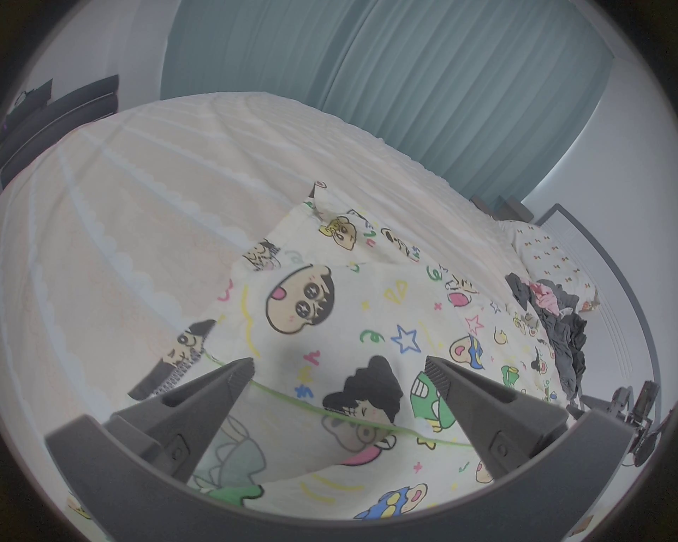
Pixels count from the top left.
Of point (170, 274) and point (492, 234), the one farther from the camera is point (492, 234).
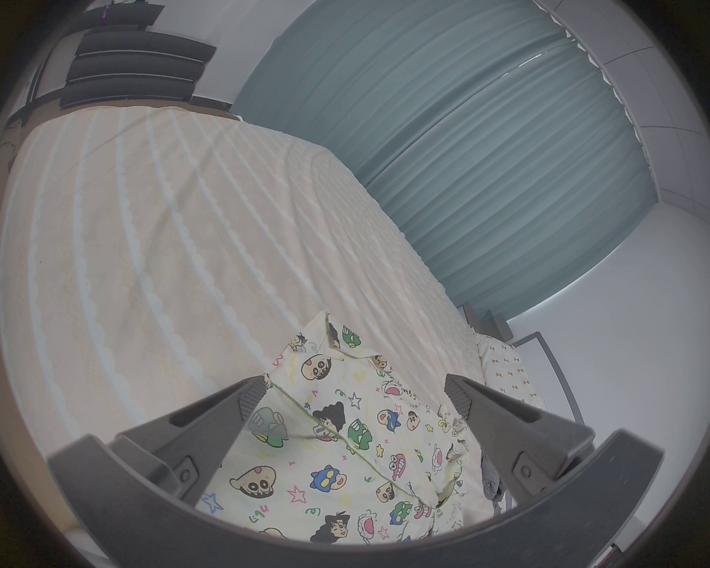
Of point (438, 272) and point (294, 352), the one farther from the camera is point (438, 272).
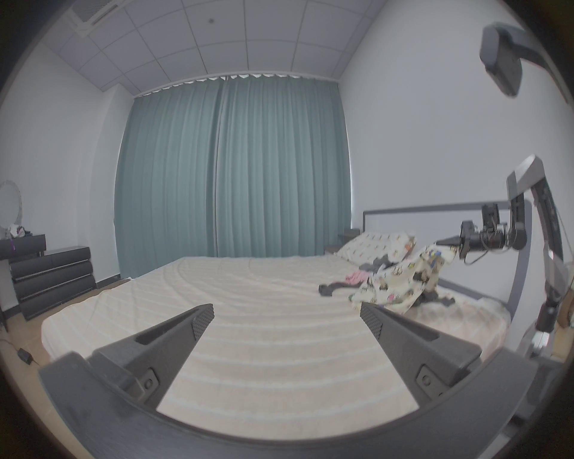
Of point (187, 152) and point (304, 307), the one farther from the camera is point (187, 152).
